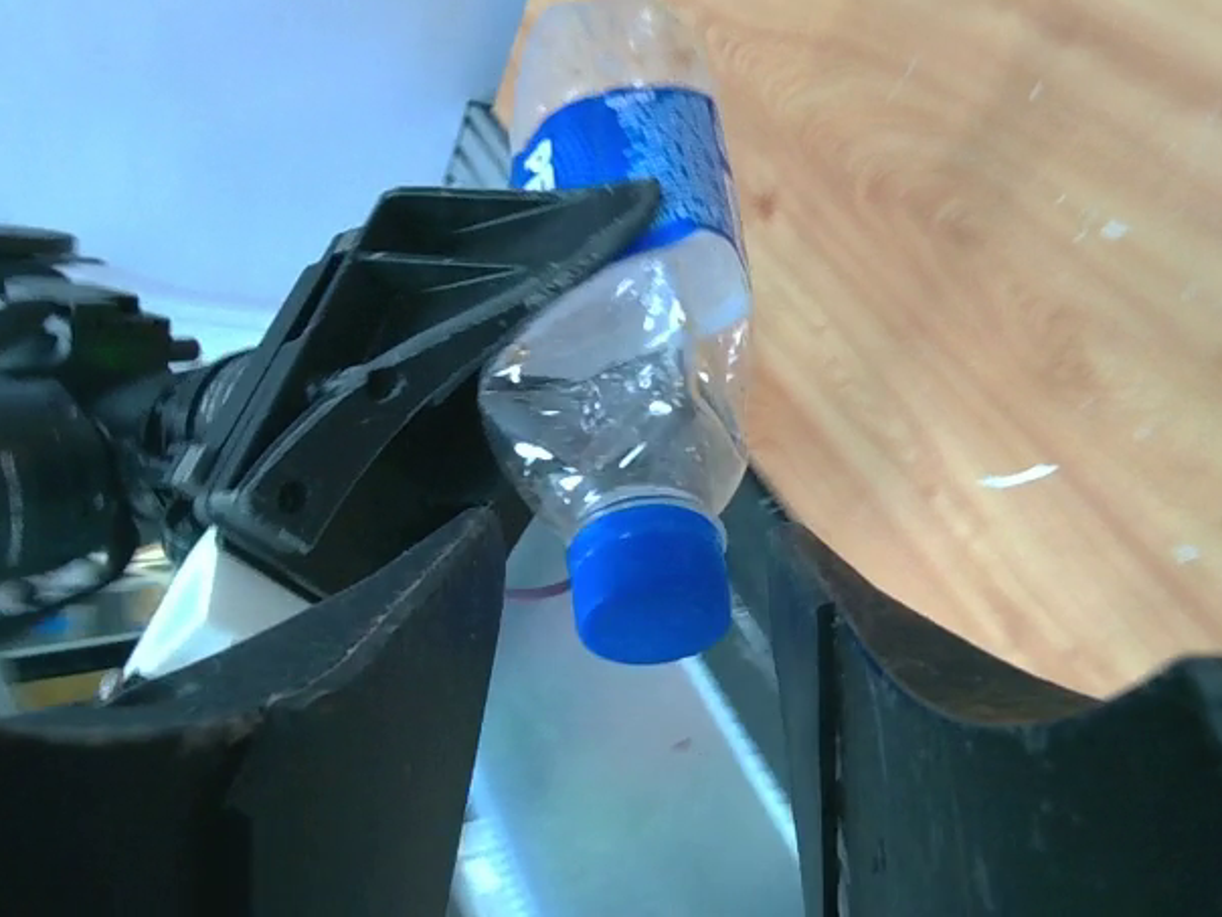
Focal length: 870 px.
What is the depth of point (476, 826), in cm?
80.2
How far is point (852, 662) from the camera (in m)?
0.082
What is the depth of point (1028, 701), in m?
0.068
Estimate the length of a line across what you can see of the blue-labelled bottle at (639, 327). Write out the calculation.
Actual span ≈ 5.0 cm
Opposite edges: (528, 325), (747, 330)
Span in the image = sqrt((747 - 528)^2 + (330 - 325)^2) = 219 px
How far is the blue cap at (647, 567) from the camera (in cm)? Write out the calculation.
Actual span ≈ 3.0 cm
Opposite edges: (639, 504), (660, 663)
Span in the image = sqrt((660 - 639)^2 + (663 - 504)^2) = 160 px
Depth = focal length * actual span / span in the image = 870 * 3.0 / 160 = 16.3 cm
